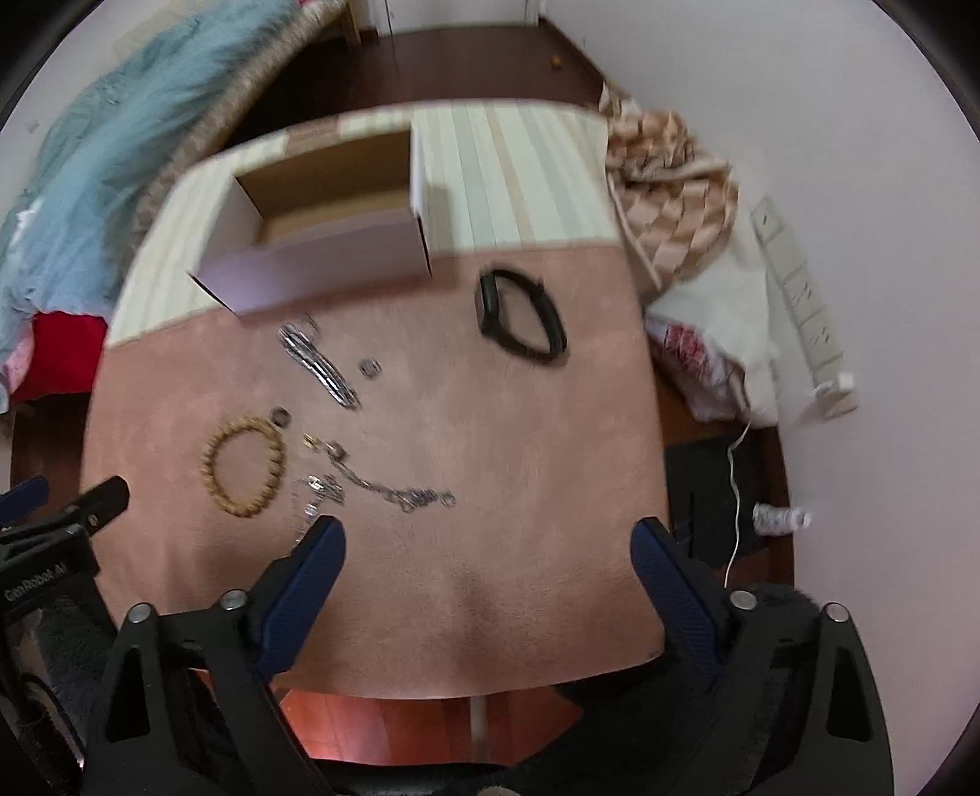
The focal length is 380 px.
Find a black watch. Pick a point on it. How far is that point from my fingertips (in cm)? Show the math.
Where the fingertips would meet: at (491, 520), depth: about 12.9 cm
Black watch: at (488, 297), depth: about 24.6 cm
Forward = object depth - fingertip depth = 24.6 - 12.9 = 11.7 cm
Right of the fingertips: about -0.1 cm
Down from the fingertips: about -11.6 cm
Distance = sqrt(forward^2 + right^2 + down^2) = sqrt(11.7^2 + (-0.1)^2 + (-11.6)^2) = 16.5 cm
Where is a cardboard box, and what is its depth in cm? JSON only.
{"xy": [348, 197], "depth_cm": 29.4}
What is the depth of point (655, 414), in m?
0.248
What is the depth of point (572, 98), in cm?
101.6
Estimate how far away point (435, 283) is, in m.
0.270
